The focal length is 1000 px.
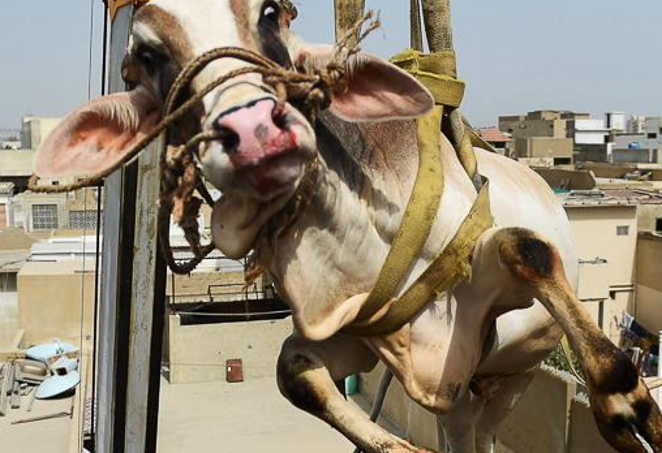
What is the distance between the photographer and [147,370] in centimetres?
401

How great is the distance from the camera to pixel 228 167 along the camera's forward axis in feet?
7.32

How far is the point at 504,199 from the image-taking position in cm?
293

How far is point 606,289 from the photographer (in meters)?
28.5

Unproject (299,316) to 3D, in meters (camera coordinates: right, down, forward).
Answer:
(-0.08, 0.23, 2.57)

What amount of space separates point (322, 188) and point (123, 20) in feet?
5.37

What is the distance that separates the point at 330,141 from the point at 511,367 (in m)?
1.17

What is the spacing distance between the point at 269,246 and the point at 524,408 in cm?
1239

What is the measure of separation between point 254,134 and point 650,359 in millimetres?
29505

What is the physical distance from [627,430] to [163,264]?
6.50 feet

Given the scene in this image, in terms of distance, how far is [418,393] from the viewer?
2.67 m

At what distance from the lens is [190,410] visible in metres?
18.8

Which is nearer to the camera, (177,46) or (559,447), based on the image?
(177,46)

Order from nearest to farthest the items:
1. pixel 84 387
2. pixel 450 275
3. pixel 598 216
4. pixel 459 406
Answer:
pixel 450 275
pixel 459 406
pixel 84 387
pixel 598 216

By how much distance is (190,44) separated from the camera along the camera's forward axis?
94.6 inches

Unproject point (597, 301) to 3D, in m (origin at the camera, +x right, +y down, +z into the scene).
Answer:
(7.10, 1.99, 26.42)

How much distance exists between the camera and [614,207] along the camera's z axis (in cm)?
3321

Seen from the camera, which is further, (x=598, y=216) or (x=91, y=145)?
(x=598, y=216)

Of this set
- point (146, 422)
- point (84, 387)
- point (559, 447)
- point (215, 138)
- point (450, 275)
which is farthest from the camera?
point (84, 387)

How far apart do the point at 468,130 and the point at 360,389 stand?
60.0 feet

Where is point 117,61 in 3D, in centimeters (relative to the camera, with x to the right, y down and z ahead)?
(-79, -61, 379)

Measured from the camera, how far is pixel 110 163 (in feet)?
7.99

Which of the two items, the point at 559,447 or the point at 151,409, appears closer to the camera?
the point at 151,409
